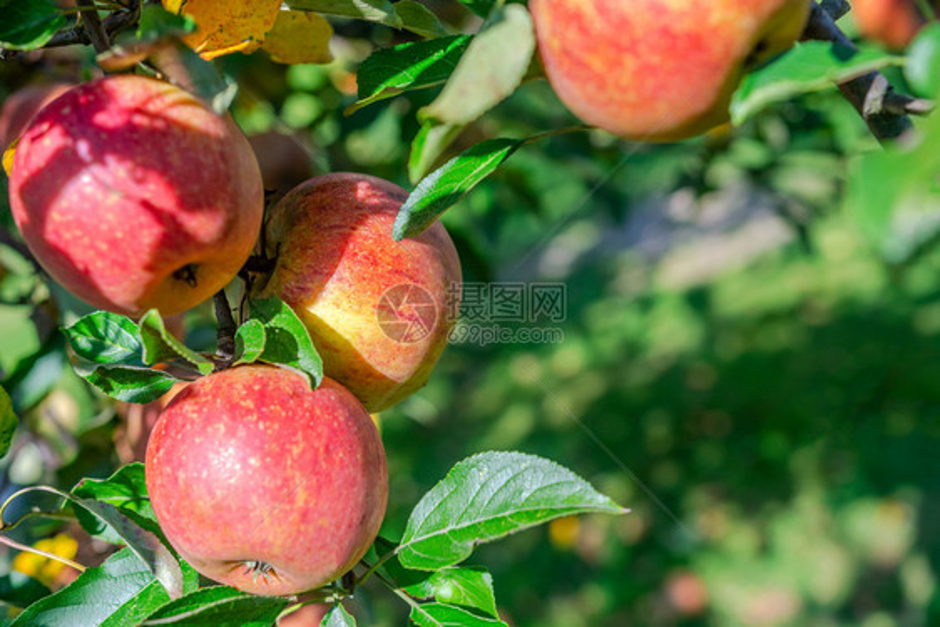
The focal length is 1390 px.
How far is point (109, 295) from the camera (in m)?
0.427
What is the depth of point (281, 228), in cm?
50.1
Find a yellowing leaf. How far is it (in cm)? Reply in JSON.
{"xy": [300, 39], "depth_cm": 50.5}
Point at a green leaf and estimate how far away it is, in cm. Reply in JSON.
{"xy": [492, 505], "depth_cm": 46.5}
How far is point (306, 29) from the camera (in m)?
0.503
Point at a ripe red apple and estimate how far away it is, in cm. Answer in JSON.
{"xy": [137, 196], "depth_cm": 41.5}
